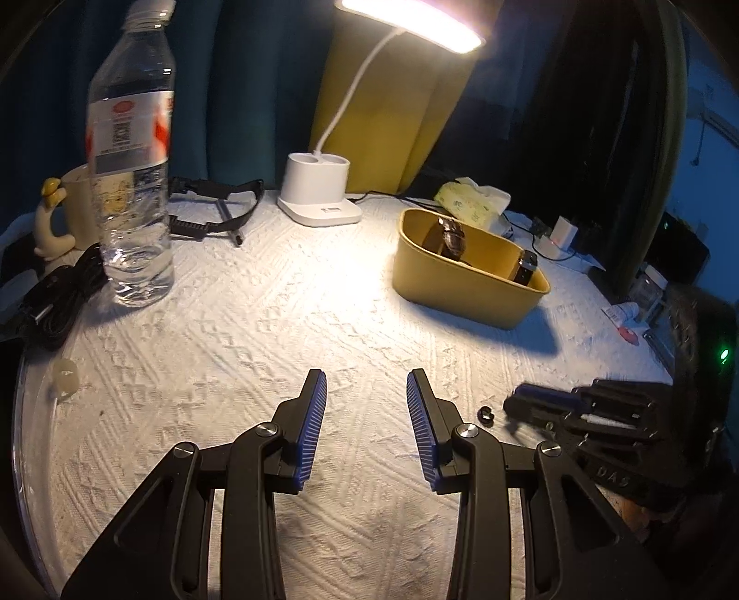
1. If I'm looking through this camera, how far away is the spot at (x=603, y=216)? Answer in centimeters. Round it. Format: JSON
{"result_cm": 72}
2. Let me know the depth of the spot at (x=413, y=541). Answer in centimeters. Round it. Format: JSON
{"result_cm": 10}
3. distance the spot at (x=515, y=236) and the spot at (x=413, y=541)
Answer in centimeters. Round it. Format: JSON
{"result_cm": 57}
4. does the spot at (x=561, y=395) sit further than 6 centimeters away from the lens
Format: JSON
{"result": true}
